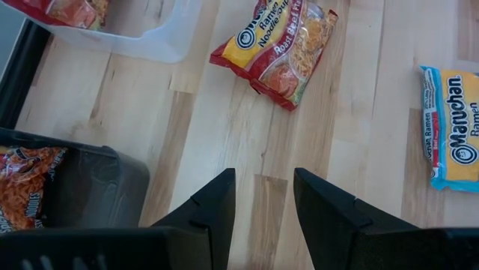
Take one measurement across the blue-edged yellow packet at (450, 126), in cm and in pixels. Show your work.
Physical span ≈ 13.1 cm
Endpoints: (450, 70), (450, 187)
Span in pixels = 187 - 70 = 117 px
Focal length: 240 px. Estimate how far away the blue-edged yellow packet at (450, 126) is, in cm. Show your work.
Distance from the camera = focal length · physical span / span in pixels = 240 · 13.1 / 117 = 26.9 cm
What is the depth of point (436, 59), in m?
0.305
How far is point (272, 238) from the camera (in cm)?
27.3
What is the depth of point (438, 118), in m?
0.267
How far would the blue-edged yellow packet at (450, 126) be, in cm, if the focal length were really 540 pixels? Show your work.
Distance from the camera = focal length · physical span / span in pixels = 540 · 13.1 / 117 = 60.5 cm
